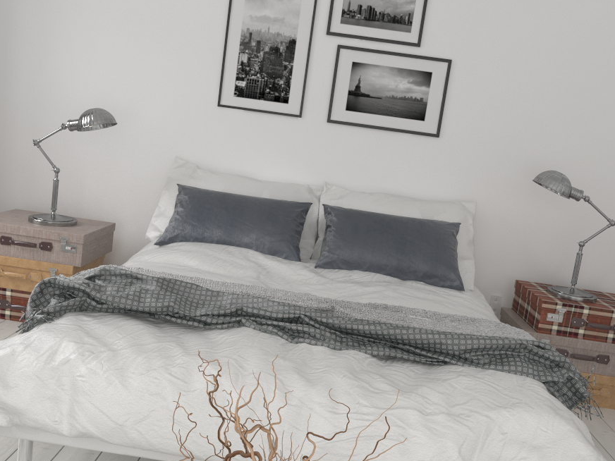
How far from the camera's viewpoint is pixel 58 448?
2306mm

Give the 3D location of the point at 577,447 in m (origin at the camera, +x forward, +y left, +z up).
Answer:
(1.87, -0.80, -0.65)

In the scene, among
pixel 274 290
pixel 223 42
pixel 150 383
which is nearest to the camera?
pixel 150 383

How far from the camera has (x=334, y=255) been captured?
135 inches

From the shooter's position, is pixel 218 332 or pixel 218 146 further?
pixel 218 146

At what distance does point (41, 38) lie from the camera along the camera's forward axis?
4004 millimetres

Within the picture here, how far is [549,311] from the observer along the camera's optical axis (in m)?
3.42

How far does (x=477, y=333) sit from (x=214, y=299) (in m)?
1.06

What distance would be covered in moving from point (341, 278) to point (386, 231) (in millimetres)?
408

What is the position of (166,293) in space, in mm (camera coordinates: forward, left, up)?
(2323, 526, -235)

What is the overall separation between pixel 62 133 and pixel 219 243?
1.47 m

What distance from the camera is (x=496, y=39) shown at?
390cm

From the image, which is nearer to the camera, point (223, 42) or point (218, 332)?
point (218, 332)

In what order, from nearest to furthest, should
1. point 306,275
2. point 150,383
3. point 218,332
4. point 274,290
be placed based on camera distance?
point 150,383
point 218,332
point 274,290
point 306,275

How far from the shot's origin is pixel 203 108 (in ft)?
13.2

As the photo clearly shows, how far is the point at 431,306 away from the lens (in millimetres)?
2879

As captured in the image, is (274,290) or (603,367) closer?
(274,290)

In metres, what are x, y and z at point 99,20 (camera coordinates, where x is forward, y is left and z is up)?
(3.97, 1.32, 1.34)

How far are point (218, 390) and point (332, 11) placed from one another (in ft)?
9.08

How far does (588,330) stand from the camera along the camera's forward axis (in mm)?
3422

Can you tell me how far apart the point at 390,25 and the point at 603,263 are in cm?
206

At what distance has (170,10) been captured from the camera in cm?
395

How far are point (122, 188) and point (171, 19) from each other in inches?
44.7
